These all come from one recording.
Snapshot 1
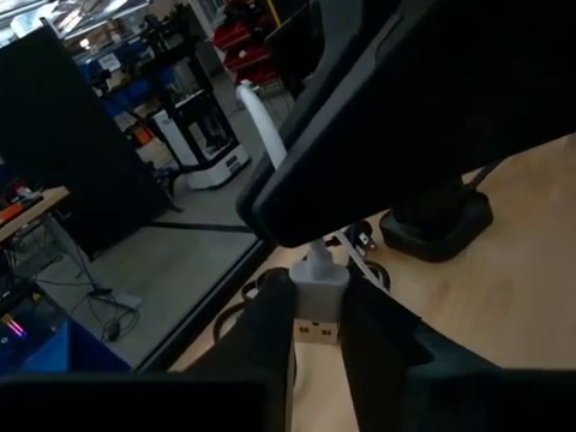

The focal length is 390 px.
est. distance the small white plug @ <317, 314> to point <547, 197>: 0.32 metres.
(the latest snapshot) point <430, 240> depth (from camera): 0.33 metres.
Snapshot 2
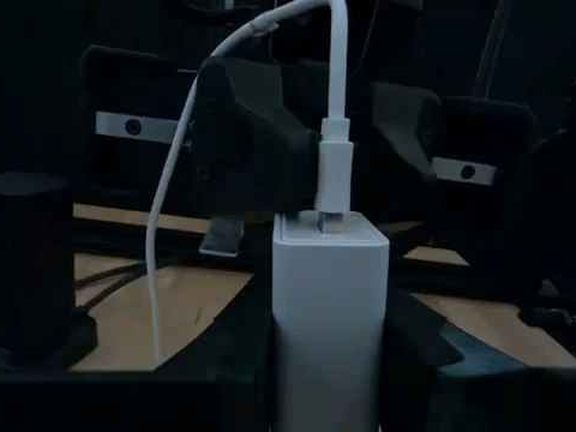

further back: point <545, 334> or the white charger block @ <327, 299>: Point <545, 334>.
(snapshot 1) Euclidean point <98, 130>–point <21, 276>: 1.38 metres.
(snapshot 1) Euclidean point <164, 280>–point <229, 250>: 0.44 metres.
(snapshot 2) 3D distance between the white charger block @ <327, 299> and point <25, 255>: 0.26 metres.
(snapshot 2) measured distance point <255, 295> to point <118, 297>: 0.41 metres.
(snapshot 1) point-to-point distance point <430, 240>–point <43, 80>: 3.03 metres.
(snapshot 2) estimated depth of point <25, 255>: 0.26 metres.
